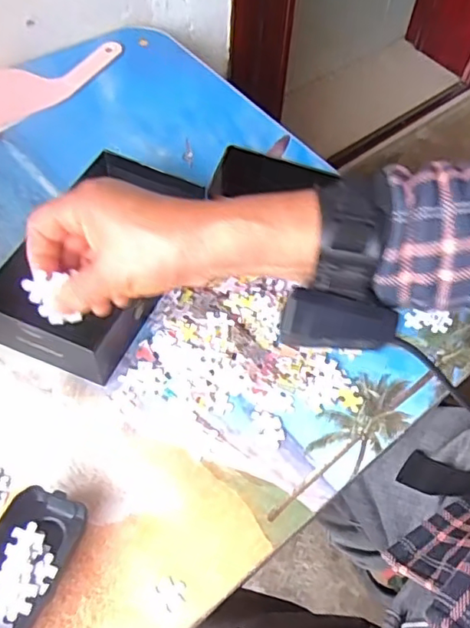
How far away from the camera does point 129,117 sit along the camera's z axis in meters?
0.643

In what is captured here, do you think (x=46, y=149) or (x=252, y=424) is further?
(x=46, y=149)

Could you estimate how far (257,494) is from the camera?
412 millimetres

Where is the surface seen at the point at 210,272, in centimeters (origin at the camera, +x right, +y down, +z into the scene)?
(-1.4, -2.4, 34.6)

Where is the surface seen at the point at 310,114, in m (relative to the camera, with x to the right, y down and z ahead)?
(0.198, -0.510, 1.521)

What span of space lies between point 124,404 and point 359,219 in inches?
9.14

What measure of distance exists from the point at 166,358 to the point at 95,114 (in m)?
0.318

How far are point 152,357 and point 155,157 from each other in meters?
0.239

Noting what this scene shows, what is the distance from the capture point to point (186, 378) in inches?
17.89

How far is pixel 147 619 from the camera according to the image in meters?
0.358

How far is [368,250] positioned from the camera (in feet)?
1.065

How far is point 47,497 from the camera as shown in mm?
382

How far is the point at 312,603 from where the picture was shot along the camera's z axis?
0.809 meters

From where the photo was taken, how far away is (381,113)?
158.0 cm

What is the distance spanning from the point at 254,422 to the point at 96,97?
417mm

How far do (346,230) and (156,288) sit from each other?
116 millimetres

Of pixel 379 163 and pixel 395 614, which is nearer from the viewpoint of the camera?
pixel 395 614

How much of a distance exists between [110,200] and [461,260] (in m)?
0.203

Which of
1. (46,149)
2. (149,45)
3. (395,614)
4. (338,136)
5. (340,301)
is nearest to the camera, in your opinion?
(340,301)

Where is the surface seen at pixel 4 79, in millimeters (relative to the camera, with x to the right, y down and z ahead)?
(-241, -245, 655)

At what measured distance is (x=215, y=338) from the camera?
46.4 cm

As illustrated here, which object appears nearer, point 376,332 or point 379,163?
point 376,332

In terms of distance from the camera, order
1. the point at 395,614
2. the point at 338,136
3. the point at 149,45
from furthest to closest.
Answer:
the point at 338,136, the point at 149,45, the point at 395,614
